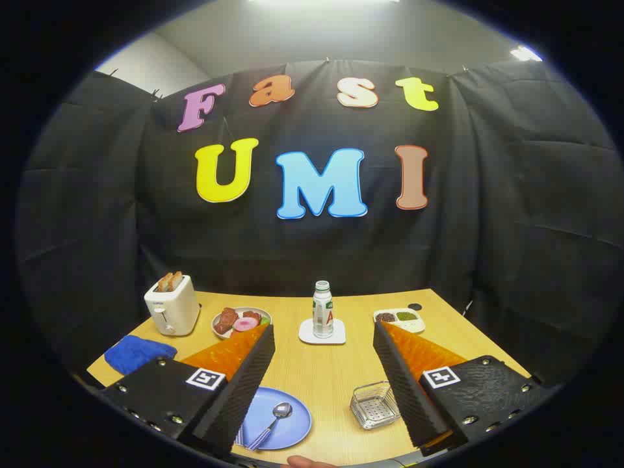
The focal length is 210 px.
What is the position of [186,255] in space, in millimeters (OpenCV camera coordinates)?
(-591, 106, 877)

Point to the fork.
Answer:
[239, 437]

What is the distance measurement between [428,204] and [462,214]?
0.550ft

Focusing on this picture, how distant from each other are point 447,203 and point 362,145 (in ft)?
1.566

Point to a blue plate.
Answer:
(289, 426)

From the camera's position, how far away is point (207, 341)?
0.512m

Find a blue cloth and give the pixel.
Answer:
(136, 354)

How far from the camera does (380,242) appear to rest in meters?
0.855

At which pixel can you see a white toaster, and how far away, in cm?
[172,312], 48.6 cm

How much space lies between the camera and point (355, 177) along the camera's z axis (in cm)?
83.2

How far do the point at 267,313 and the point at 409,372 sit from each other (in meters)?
0.661

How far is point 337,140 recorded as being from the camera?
0.820m

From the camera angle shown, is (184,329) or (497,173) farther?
(497,173)

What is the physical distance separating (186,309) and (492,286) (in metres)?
1.179

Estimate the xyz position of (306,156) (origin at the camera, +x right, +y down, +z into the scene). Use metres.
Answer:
(-0.027, -0.369, 0.830)

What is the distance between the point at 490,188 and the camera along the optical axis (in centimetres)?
67.3

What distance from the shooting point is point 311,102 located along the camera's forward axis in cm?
80.3

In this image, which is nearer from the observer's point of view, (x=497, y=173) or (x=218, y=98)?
(x=497, y=173)

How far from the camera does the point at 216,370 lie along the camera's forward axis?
7.2 centimetres

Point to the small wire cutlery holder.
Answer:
(374, 404)

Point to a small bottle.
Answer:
(322,310)

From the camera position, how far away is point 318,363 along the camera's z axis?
0.445 m

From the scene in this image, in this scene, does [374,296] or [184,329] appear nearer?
[184,329]
